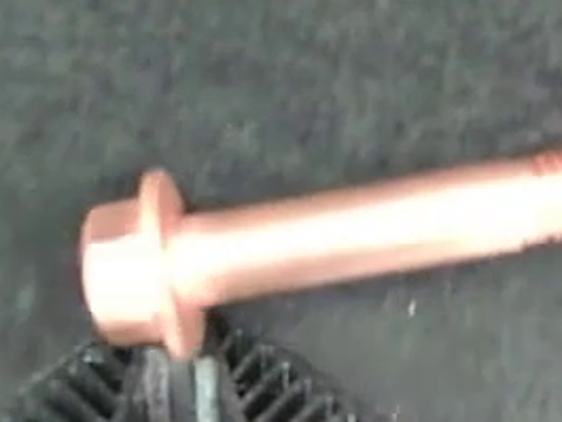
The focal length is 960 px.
[INFO] distance camera to the spot at (416, 73): 4.6 inches.
[INFO] estimated depth of the spot at (223, 236): 4.8 inches.
[INFO] true distance the spot at (100, 37) to the spot at (359, 145): 1.4 inches.
[INFO] est. distance the spot at (223, 236) to the spot at (416, 73): 1.2 inches.
[INFO] depth of the spot at (359, 145): 4.7 inches.
[INFO] the spot at (124, 18) distance from viewpoint: 4.5 inches.
[INFO] distance from camera to the spot at (100, 37): 4.5 inches.
